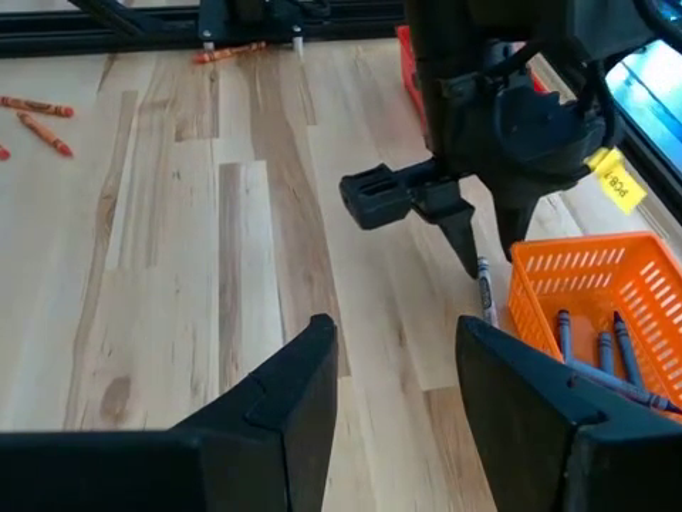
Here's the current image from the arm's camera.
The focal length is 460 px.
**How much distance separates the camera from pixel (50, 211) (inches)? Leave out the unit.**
15.9

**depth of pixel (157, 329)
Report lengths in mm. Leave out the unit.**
334

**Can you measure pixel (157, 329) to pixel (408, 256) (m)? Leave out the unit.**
0.199

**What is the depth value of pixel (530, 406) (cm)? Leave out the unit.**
6.9

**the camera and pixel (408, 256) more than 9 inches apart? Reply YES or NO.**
YES

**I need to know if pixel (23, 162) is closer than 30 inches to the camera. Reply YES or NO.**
YES

